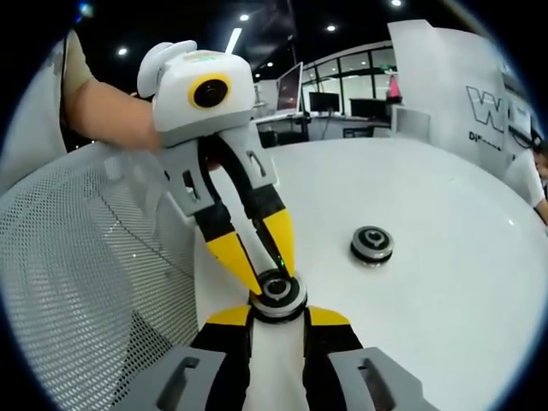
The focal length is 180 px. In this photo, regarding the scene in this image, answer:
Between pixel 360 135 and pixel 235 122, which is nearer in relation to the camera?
pixel 235 122

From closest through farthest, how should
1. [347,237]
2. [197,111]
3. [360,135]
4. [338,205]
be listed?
[197,111] < [347,237] < [338,205] < [360,135]

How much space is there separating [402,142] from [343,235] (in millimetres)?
819

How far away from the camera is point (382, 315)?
0.343 ft

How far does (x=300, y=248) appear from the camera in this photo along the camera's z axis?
178 millimetres

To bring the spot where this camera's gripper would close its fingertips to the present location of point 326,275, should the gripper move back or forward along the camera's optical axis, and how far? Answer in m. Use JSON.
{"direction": "forward", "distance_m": 0.022}

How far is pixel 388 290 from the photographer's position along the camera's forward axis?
0.398 feet

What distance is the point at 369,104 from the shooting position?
7.604ft

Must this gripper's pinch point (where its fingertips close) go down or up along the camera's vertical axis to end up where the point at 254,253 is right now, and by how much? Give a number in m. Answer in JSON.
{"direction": "up", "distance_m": 0.026}

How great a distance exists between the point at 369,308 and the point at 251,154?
14.5 cm

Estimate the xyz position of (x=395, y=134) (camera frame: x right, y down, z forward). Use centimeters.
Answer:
(116.8, -81.8, 135.9)

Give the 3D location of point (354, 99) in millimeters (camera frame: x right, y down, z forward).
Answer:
(1441, -2171, 2607)

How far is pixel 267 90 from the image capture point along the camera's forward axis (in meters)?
3.778

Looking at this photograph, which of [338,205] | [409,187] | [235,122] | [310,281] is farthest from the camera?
[409,187]

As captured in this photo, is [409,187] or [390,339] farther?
[409,187]

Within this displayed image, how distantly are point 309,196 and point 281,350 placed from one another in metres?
0.215

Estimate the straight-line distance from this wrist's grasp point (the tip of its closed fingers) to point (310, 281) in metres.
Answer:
0.032

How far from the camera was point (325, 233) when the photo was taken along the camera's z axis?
0.635ft

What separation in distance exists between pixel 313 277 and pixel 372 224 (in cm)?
10.7

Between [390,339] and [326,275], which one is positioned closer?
[390,339]

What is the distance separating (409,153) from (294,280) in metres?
0.656

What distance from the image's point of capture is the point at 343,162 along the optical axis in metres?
0.402

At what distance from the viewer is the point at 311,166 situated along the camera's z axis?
388 mm

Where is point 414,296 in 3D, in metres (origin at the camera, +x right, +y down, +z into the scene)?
(0.117, 0.067, 0.109)

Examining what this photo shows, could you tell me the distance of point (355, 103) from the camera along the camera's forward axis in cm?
258.6

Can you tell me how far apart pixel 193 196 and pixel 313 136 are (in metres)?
2.234

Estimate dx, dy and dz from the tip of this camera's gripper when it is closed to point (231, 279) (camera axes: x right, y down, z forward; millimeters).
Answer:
(-44, -6, 28)
